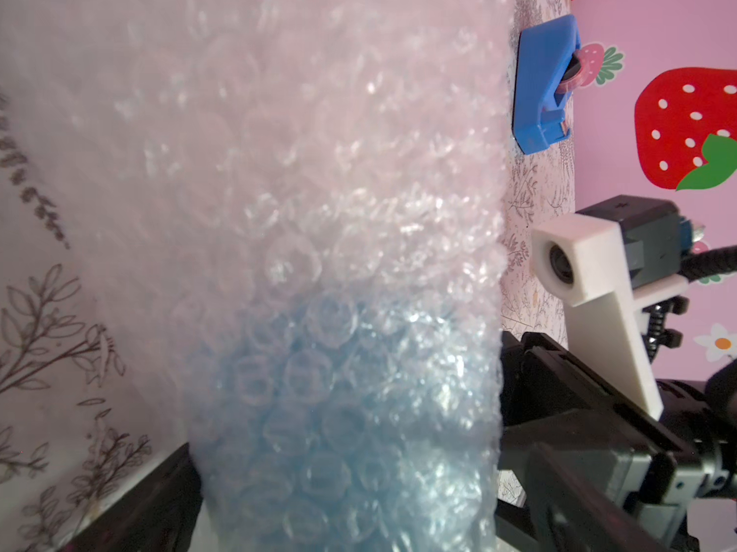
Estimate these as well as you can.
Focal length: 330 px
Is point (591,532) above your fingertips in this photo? no
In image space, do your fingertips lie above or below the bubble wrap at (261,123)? below
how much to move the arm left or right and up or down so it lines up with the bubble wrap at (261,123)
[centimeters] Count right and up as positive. [-1.9, +8.3]
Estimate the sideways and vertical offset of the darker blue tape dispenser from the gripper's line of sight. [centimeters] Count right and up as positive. [+17.1, +10.5]
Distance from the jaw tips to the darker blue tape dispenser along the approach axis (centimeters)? 29.9
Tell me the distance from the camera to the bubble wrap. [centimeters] 5.6
